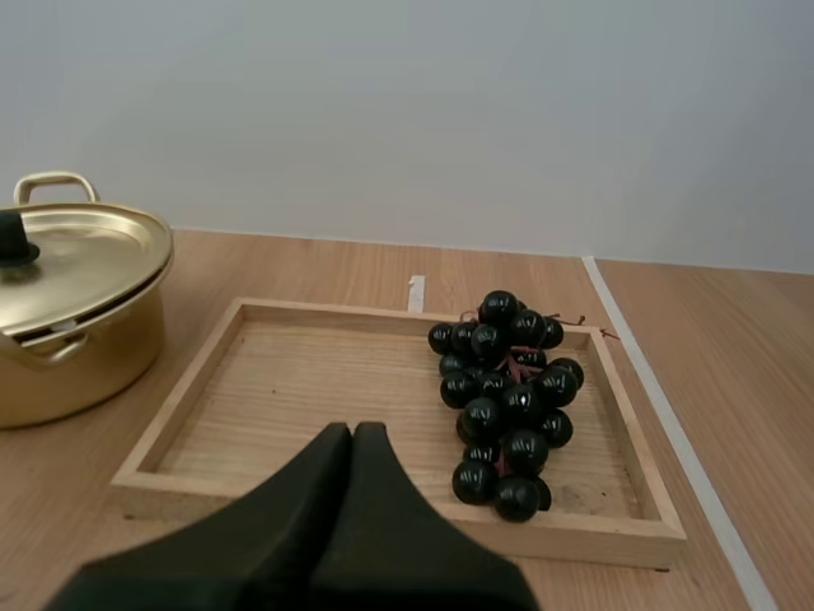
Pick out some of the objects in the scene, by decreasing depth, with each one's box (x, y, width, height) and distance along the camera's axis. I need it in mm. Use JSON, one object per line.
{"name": "wooden tray", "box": [113, 299, 573, 269], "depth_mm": 310}
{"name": "black grape bunch", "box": [429, 290, 155, 232], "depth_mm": 281}
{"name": "gold metal pot", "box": [0, 172, 173, 256], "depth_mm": 247}

